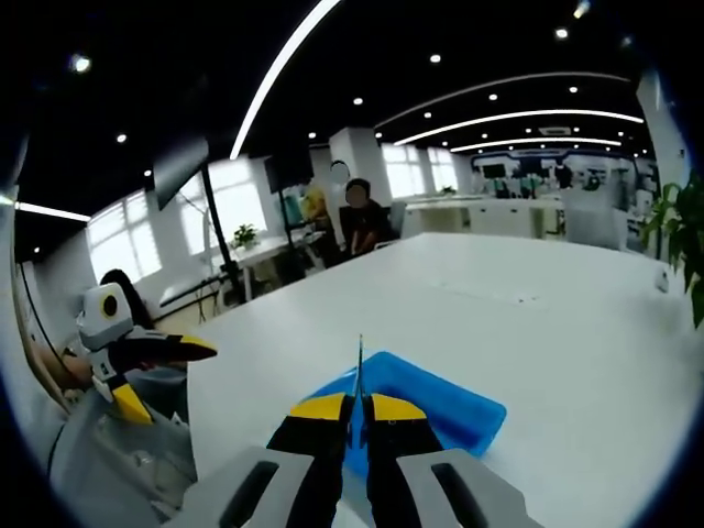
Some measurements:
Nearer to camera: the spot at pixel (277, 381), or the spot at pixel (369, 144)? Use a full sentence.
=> Measured from the camera, the closer of the spot at pixel (277, 381) and the spot at pixel (369, 144) is the spot at pixel (277, 381).
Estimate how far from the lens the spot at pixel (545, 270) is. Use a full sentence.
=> The depth at the spot at pixel (545, 270) is 0.47 m.
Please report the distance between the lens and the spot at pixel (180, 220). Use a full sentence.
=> As far as I can tell, the spot at pixel (180, 220) is 3.20 m from the camera.
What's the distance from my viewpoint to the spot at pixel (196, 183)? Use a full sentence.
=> The estimated depth of the spot at pixel (196, 183) from the camera is 3.21 m.
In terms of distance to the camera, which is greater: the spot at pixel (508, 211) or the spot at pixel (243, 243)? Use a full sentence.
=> Of the two, the spot at pixel (508, 211) and the spot at pixel (243, 243), the farther is the spot at pixel (243, 243).
